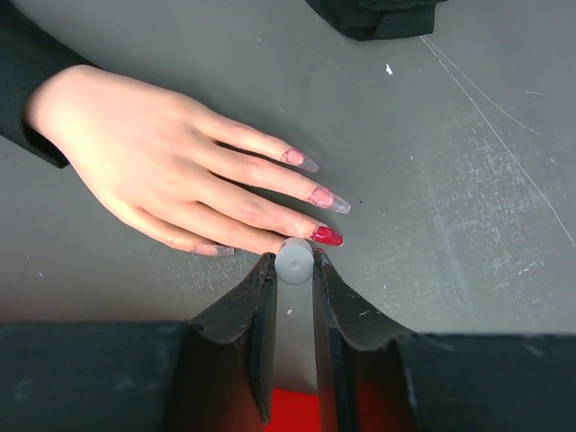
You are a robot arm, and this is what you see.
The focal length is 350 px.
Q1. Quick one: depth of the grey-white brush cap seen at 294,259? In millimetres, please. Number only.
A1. 124

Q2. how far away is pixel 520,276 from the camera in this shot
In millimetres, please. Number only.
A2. 208

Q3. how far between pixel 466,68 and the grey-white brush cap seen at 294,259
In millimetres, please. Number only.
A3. 154

